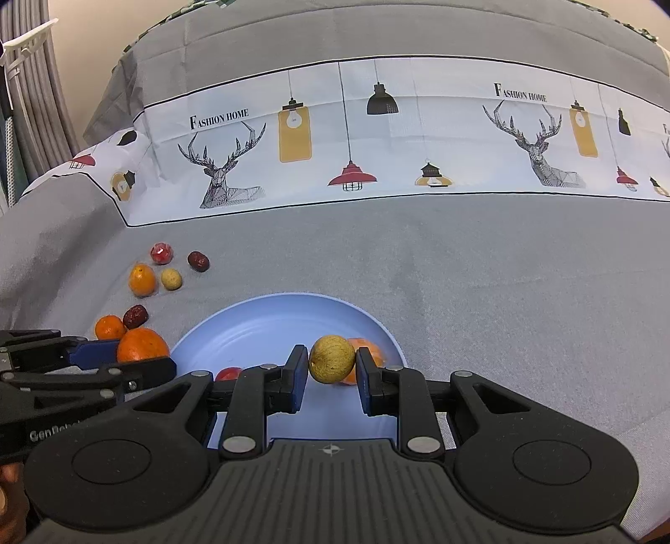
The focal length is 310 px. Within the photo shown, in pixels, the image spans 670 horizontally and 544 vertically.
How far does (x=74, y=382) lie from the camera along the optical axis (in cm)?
10.4

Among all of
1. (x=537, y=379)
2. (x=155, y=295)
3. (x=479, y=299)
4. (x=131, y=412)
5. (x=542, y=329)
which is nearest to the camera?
(x=131, y=412)

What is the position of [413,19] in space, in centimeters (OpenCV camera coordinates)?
(15.6, -50.8, 43.5)

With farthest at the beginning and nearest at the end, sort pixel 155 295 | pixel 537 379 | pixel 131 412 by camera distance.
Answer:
1. pixel 155 295
2. pixel 537 379
3. pixel 131 412

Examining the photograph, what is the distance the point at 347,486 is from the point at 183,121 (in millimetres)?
686

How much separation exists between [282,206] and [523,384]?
1.346ft

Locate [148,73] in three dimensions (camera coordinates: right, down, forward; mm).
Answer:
(-403, -453, 481)

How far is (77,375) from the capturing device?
110 mm

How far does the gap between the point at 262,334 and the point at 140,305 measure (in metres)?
0.16

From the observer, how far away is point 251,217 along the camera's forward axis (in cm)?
46.5

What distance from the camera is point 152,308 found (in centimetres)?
33.1

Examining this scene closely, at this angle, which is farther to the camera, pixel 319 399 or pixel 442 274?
pixel 442 274

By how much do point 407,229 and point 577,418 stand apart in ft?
0.96

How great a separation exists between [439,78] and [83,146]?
3.616 ft

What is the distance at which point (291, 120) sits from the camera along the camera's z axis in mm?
533

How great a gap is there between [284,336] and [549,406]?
0.23 m

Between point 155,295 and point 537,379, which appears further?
point 155,295

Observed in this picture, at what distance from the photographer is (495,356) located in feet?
0.75

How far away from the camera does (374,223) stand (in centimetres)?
40.8

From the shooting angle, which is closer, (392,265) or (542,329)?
(542,329)

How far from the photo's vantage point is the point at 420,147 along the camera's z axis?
50.8cm

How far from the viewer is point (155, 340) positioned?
0.585ft

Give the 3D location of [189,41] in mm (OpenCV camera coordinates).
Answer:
(-303, -508, 467)
